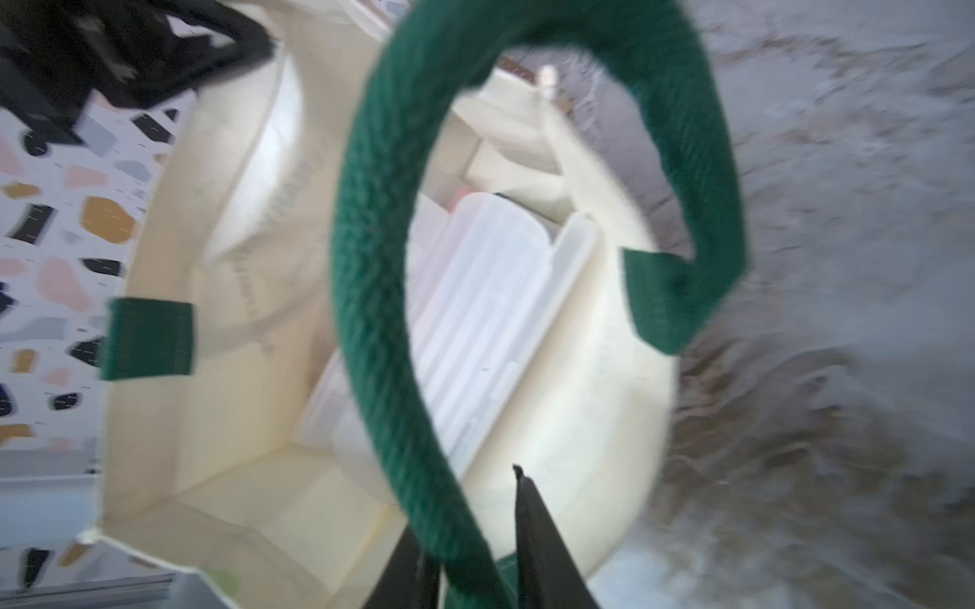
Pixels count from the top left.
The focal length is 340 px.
For the next grasp on the cream canvas bag at column 232, row 421, shift left or shift right?
a) right b) left
Answer: b)
Is the translucent ribbed pencil case at column 490, row 295 left or right of the gripper, and by how much?
Answer: right by 0.5 cm
How far ahead, along the approach direction, is the cream canvas bag at column 232, row 421 from the gripper fingers?
a) 2.9 cm b) 5.6 cm c) 10.9 cm d) 21.2 cm
Answer: c)
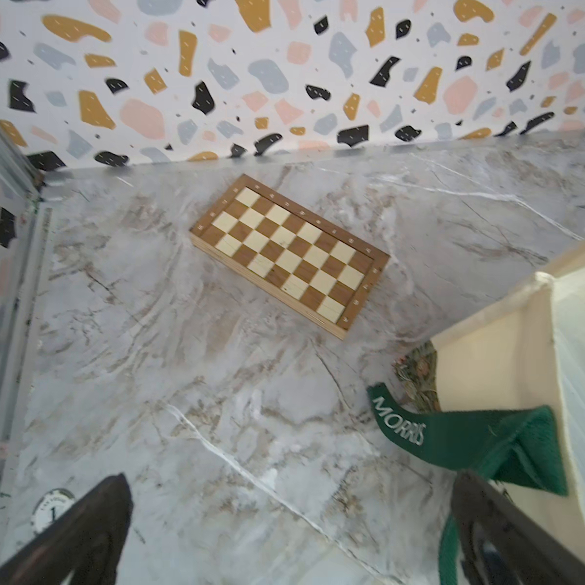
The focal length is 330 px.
Is the folded wooden chessboard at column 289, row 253 left or right of the gripper, and by how much?
Answer: left by 0.2 cm
How far ahead, along the approach direction, is the folded wooden chessboard from the gripper fingers?
a) 61.5 cm b) 112.8 cm c) 33.6 cm
Answer: c)
